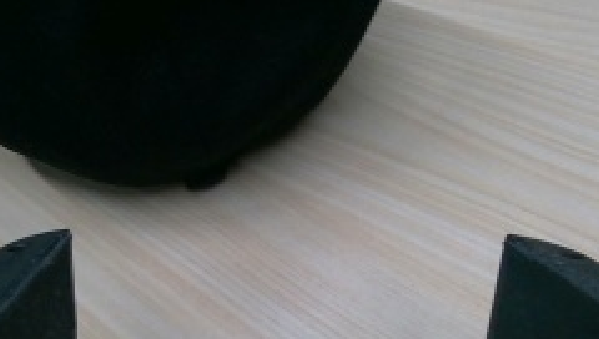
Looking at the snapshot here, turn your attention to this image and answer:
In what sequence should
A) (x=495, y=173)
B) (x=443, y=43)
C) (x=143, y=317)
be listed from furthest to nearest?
(x=443, y=43)
(x=495, y=173)
(x=143, y=317)

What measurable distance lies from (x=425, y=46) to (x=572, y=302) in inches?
8.15

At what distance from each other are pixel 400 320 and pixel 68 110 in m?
0.114

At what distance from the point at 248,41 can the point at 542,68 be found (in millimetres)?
159

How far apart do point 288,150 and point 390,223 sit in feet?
0.165

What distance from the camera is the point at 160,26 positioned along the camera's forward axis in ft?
0.472

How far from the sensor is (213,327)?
15.8cm

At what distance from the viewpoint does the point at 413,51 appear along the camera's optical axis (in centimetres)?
26.8

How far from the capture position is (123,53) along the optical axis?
14.2 cm

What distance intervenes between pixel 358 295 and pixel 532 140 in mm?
104

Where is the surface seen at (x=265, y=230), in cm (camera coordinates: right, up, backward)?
(-1.2, -2.1, -18.6)

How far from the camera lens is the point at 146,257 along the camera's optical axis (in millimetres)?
175

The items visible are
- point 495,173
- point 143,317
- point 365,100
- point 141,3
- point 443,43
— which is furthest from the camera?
point 443,43

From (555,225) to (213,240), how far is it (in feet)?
0.379

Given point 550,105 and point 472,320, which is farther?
point 550,105

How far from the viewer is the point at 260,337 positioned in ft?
0.514

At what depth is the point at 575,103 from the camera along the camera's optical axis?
24.3 cm

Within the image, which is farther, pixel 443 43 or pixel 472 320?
pixel 443 43

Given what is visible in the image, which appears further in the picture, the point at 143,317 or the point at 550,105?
the point at 550,105

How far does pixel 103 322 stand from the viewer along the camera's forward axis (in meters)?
0.157

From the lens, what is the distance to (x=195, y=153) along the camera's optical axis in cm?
17.2

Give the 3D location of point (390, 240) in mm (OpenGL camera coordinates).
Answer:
(30, -24, -185)

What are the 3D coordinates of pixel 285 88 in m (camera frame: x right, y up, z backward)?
(-0.005, 0.025, -0.173)
